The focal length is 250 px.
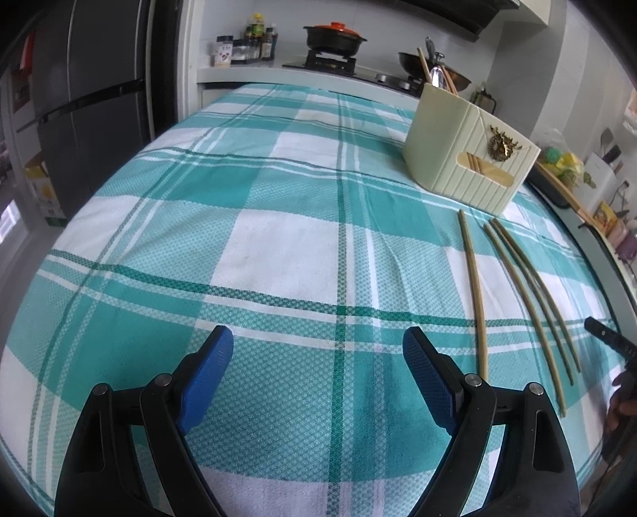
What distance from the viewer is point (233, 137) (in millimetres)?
276

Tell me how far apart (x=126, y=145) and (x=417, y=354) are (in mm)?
994

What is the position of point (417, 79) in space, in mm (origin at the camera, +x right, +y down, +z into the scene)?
(415, -761, 741)

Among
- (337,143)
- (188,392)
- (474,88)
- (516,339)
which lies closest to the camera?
(188,392)

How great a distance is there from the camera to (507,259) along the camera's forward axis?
206 millimetres

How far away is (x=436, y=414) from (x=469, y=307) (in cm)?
11.9

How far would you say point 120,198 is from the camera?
0.558 ft

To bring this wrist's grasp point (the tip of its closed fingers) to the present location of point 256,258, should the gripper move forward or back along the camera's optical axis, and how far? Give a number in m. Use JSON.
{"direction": "forward", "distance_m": 0.025}

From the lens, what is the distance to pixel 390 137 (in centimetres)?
38.6

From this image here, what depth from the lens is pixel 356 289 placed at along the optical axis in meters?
0.15

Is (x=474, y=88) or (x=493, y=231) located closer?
(x=493, y=231)

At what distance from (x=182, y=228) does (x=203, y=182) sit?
0.214 ft

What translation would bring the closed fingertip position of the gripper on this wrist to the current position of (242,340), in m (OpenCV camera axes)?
(-0.038, 0.005, -0.012)

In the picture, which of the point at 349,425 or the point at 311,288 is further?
the point at 311,288

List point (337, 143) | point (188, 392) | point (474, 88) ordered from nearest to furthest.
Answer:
point (188, 392)
point (337, 143)
point (474, 88)

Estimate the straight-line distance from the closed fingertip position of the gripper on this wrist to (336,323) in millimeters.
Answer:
12

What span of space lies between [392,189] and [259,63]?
0.82 meters

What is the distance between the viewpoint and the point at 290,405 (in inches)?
3.99

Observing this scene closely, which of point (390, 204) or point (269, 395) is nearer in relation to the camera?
point (269, 395)

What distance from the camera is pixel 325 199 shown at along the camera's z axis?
213mm

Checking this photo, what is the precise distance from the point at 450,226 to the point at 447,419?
21.3 cm

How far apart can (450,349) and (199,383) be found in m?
0.14

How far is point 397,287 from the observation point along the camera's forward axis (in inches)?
6.30

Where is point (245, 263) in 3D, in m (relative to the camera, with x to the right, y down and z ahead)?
(-0.045, 0.000, 0.151)

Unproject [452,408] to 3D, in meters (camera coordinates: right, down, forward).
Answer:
(0.044, 0.047, 0.061)

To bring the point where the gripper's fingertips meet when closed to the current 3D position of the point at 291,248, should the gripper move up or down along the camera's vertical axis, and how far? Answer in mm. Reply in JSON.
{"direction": "up", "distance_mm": 45}

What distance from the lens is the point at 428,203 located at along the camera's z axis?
25.0 cm
